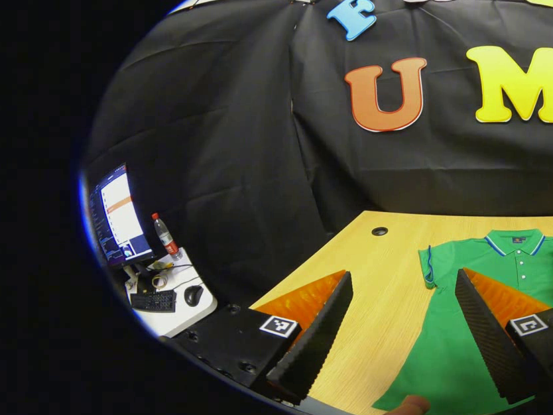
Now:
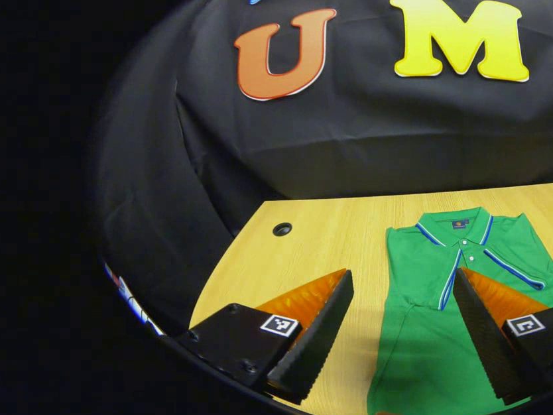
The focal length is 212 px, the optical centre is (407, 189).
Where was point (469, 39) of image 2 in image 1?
[530, 89]
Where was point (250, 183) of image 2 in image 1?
[355, 195]
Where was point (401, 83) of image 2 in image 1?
[481, 127]
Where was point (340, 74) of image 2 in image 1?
[434, 116]
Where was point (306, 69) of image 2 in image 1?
[408, 111]
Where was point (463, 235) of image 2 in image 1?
[519, 247]
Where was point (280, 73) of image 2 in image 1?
[388, 111]
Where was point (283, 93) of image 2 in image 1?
[391, 128]
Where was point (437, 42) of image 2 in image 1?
[506, 93]
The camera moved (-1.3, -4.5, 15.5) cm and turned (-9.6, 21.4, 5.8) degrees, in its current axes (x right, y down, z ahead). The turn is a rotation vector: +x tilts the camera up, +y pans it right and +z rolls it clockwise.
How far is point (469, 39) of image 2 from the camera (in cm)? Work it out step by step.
Same point in image 1: (530, 89)
Lens distortion: too large to triangulate
Estimated depth ~ 37.8 cm
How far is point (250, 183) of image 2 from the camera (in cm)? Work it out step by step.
Same point in image 1: (355, 195)
Lens distortion: too large to triangulate
Estimated depth ~ 54.6 cm
